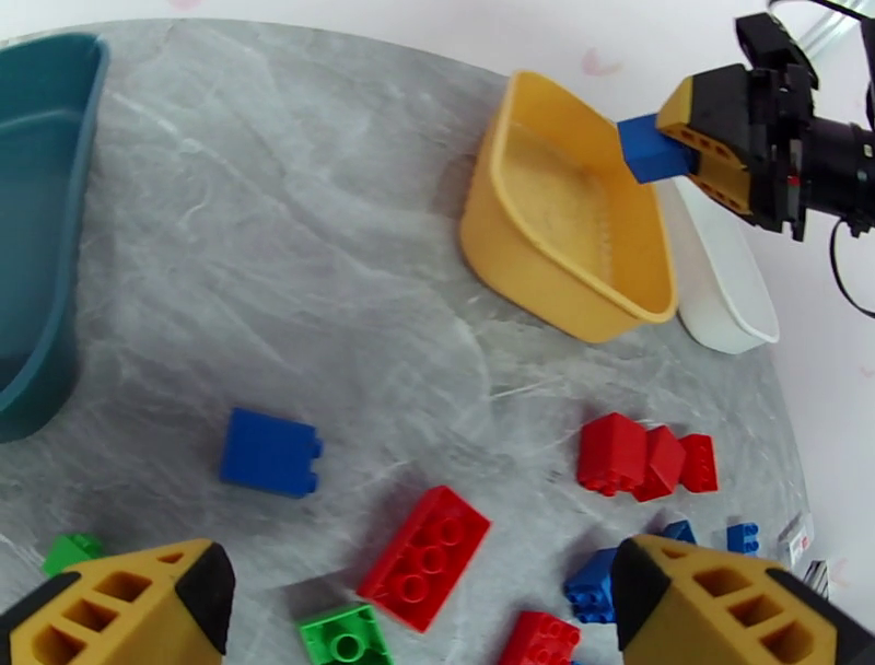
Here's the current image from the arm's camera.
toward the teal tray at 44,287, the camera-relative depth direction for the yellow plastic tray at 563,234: closer
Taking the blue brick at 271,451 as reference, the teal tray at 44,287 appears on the left side in the photo.
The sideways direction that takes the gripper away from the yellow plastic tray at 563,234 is left.
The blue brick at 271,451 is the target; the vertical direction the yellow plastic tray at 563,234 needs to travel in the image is down.
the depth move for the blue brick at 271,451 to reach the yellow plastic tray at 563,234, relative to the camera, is farther
